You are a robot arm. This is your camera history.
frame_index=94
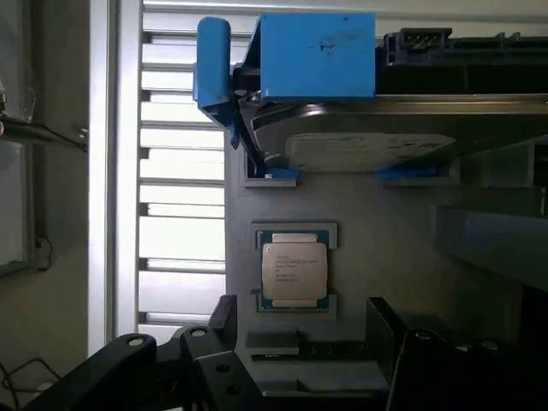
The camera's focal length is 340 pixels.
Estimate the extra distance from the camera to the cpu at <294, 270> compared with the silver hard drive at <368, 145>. 9.0cm
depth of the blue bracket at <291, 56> 7.5cm
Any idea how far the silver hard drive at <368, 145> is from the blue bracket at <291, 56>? 6.4cm
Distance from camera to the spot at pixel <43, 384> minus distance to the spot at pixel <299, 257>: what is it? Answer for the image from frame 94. 89.5cm
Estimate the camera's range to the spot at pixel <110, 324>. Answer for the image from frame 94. 24.7cm
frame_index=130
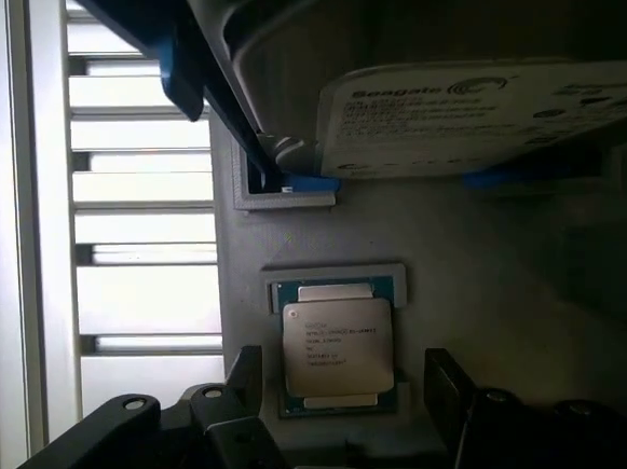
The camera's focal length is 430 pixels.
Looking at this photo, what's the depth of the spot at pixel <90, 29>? 17.7cm
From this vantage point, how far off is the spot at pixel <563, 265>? 17.7cm
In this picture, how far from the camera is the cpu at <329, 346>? 16.4cm
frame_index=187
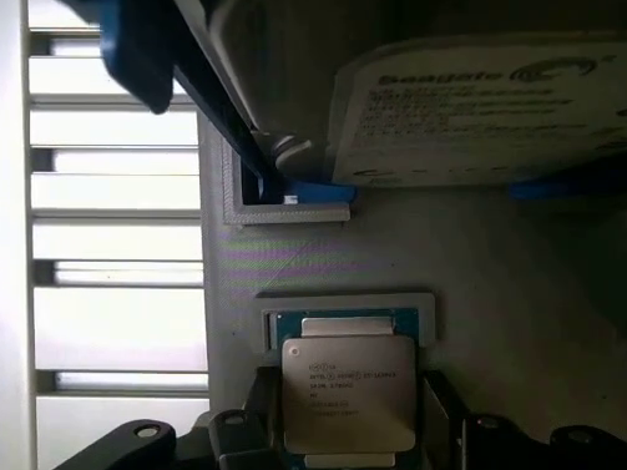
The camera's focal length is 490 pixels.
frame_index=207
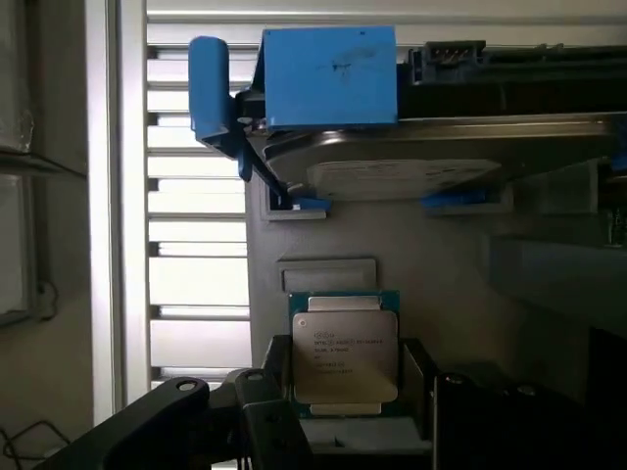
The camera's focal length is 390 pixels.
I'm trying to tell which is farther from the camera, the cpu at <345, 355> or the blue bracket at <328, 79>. The cpu
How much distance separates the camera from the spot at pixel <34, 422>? 110.5cm
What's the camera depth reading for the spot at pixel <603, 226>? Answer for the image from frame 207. 21.2cm
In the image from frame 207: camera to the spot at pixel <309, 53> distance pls 7.5cm
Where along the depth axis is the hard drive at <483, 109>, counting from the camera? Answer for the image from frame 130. 7.4cm
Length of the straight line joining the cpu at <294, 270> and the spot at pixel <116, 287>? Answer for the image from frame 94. 13.2cm
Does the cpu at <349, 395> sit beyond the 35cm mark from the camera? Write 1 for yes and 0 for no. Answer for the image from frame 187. 0
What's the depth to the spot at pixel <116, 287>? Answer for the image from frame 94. 24.5cm
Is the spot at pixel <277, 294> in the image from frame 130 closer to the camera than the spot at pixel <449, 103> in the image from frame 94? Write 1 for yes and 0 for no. 0
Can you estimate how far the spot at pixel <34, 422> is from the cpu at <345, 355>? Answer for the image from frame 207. 135.6cm
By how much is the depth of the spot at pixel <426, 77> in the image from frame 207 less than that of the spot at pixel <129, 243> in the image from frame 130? 10.3cm
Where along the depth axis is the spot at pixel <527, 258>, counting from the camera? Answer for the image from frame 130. 17.7cm
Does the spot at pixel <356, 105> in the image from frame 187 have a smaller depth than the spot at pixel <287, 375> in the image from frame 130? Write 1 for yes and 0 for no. 1
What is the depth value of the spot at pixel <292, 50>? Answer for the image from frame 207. 7.5cm
